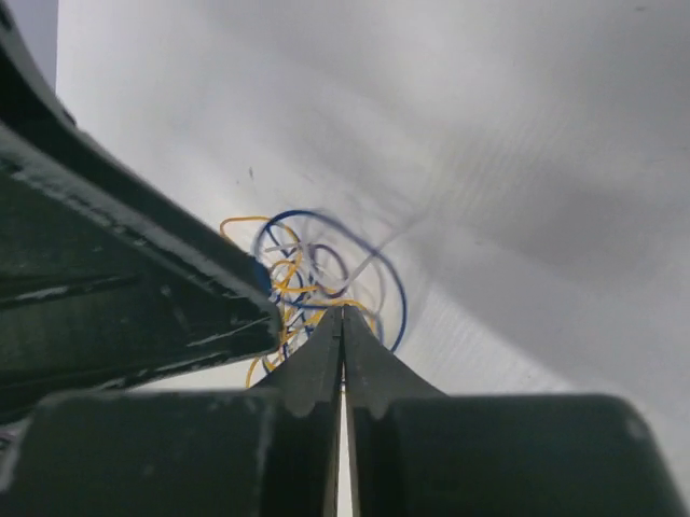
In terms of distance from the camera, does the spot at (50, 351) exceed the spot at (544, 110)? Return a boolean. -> false
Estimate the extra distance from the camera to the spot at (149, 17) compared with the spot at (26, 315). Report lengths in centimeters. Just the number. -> 20.0
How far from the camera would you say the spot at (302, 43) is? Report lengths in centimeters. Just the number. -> 20.1
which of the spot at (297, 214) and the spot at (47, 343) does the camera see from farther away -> spot at (297, 214)
